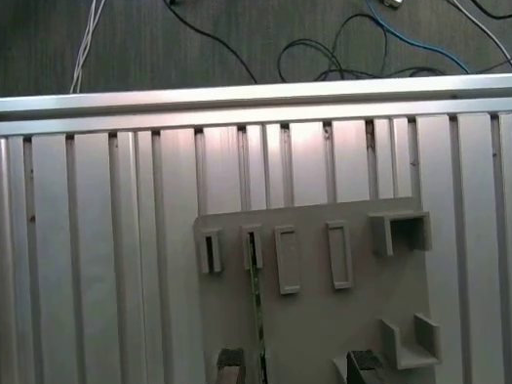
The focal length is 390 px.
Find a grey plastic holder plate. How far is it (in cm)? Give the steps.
Pixel: (330, 290)
Endpoints: (204, 334), (429, 314)
Apparent span = sqrt((429 - 204)^2 + (334 - 314)^2) = 226 px
True span: about 20.6 cm
Distance = focal length * true span / apparent span = 390 * 20.6 / 226 = 35.5 cm
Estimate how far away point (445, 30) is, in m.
1.210
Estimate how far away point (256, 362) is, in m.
0.336
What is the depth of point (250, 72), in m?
1.189
